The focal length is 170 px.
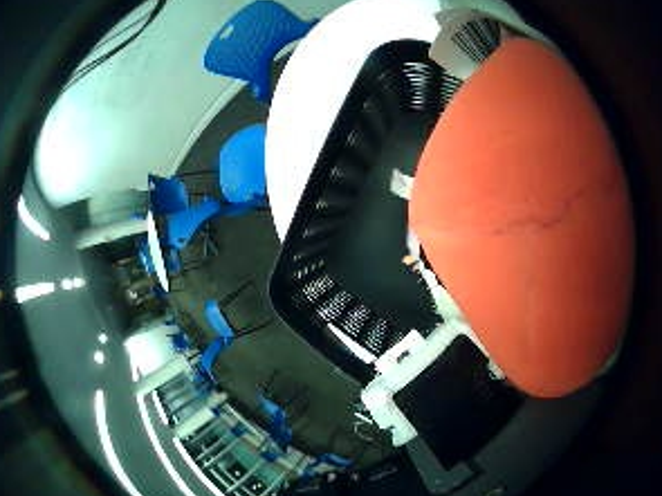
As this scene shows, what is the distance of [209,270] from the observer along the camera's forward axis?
217.5 centimetres

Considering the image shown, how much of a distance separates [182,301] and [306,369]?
395.4 cm

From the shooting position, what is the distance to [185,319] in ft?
12.087

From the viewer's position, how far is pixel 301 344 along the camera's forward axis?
5.226 feet

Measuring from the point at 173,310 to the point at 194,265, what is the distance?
12.822 ft

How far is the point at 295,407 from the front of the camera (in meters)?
2.057

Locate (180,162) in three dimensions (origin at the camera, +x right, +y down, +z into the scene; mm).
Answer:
(-2728, -1595, 2204)

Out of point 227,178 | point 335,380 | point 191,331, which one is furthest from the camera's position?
point 191,331

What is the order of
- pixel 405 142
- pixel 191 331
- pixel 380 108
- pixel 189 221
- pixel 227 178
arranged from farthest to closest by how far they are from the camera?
1. pixel 191 331
2. pixel 227 178
3. pixel 189 221
4. pixel 405 142
5. pixel 380 108

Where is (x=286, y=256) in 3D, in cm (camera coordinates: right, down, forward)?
(-5.5, 1.1, 20.3)

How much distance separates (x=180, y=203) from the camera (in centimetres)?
111.7

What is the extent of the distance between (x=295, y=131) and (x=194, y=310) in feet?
14.612

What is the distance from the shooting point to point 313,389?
1.719 m

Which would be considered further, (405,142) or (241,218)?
(241,218)

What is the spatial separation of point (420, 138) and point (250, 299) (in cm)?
208.4

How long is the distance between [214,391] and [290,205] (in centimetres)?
632.7

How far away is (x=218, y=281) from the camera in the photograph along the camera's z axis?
2.100 m

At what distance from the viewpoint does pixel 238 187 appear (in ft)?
2.784

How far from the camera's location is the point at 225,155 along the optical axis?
84.5cm

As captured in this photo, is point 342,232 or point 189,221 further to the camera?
point 189,221

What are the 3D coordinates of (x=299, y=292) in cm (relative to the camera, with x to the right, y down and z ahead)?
(-5.0, 7.1, 26.1)

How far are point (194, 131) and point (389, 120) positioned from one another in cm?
294.1

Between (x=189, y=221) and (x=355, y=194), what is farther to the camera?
(x=189, y=221)
